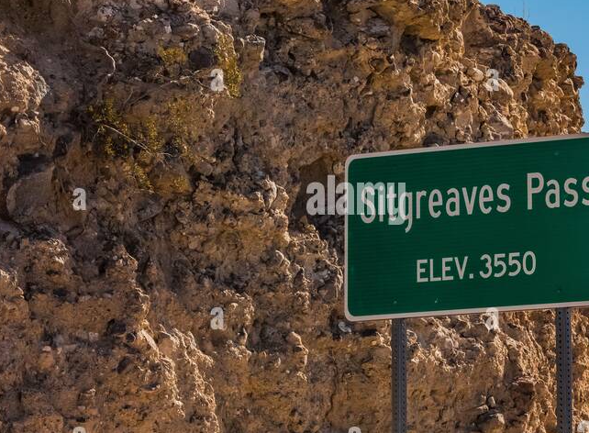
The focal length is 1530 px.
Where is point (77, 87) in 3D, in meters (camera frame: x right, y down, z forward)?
(-1.64, -0.97, 11.66)

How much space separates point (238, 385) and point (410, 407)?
1694 millimetres

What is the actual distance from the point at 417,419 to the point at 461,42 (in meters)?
4.01

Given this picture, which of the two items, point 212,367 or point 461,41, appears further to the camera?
point 461,41

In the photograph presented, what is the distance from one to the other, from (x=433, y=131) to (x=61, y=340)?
15.3 ft

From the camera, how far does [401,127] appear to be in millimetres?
13356

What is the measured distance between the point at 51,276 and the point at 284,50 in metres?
3.29

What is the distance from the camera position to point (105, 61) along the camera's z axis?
11.9 metres

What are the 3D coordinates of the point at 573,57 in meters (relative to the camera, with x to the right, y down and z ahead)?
(3.26, -1.86, 17.79)

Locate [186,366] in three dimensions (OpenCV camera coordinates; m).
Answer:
(-0.78, 1.09, 11.10)

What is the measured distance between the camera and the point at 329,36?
516 inches

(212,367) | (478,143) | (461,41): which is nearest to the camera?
(478,143)

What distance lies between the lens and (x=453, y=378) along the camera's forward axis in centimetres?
1286

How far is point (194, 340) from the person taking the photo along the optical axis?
11337 millimetres

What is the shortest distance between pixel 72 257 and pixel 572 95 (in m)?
8.29

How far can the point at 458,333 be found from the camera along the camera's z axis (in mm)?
13126

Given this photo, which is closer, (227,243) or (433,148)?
(433,148)

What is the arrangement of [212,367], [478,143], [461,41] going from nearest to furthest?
1. [478,143]
2. [212,367]
3. [461,41]

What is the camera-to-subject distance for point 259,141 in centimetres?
1235

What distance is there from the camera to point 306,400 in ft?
38.8

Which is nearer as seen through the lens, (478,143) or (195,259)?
(478,143)

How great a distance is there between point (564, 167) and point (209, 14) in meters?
7.18

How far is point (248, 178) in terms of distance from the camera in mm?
12133
